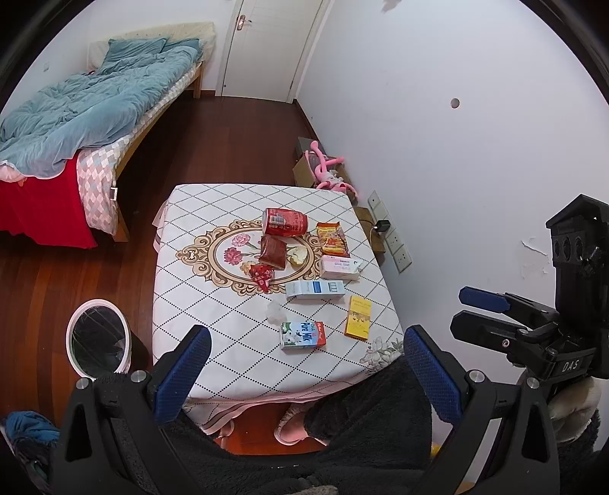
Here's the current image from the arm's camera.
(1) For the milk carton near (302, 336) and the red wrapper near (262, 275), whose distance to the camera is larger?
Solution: the red wrapper
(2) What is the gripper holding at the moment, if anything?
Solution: Nothing
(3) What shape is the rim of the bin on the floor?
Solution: Round
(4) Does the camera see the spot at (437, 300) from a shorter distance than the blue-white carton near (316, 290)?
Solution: no
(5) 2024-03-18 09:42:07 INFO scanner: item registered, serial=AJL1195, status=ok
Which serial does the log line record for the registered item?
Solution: Serial AJL1195
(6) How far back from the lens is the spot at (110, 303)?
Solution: 484 mm
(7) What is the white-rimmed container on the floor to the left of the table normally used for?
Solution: It is used for collecting rubbish.
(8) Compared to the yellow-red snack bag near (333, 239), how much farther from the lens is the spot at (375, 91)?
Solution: 417 mm
